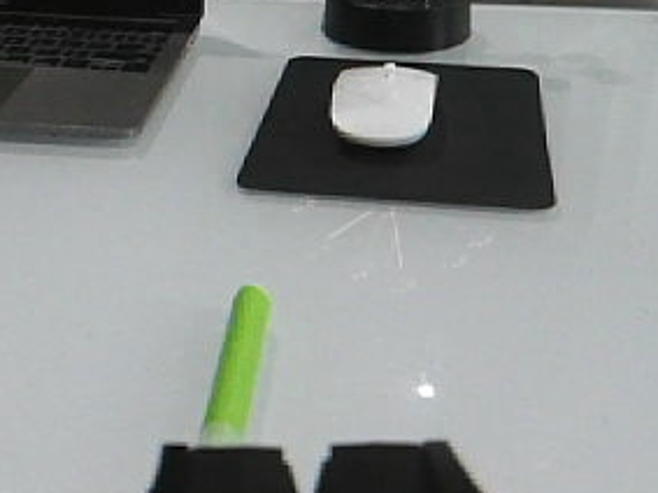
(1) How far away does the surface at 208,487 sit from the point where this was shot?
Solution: Close to 4.3 inches.
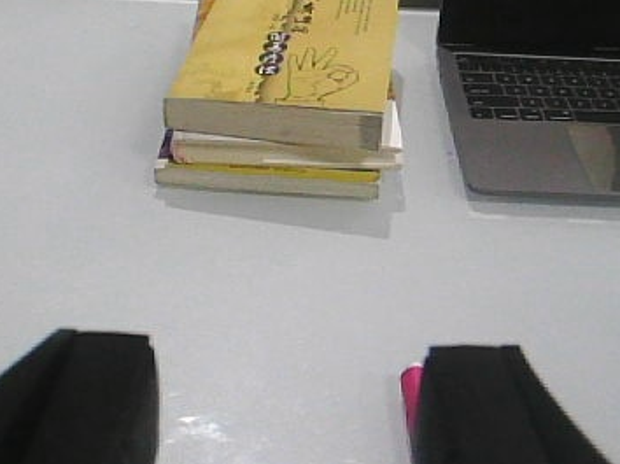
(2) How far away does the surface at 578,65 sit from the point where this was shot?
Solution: Close to 28.7 inches.
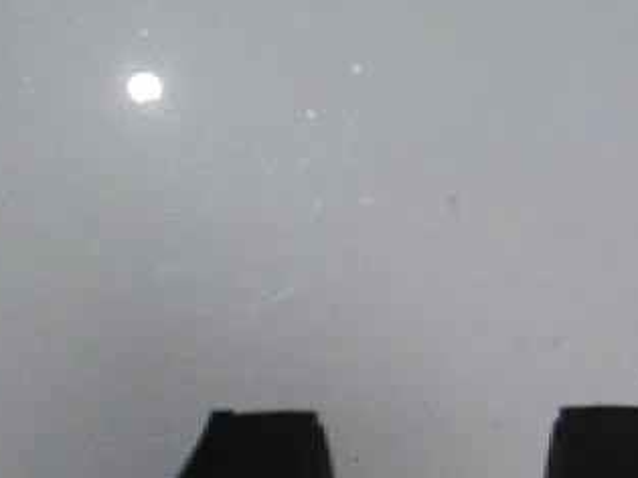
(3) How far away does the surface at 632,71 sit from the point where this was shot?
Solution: Close to 14.9 inches.
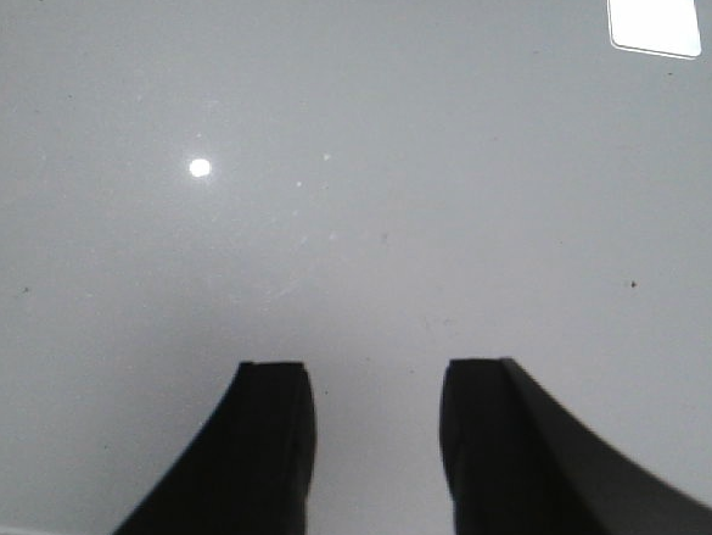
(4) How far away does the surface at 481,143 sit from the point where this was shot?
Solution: Close to 15.4 inches.
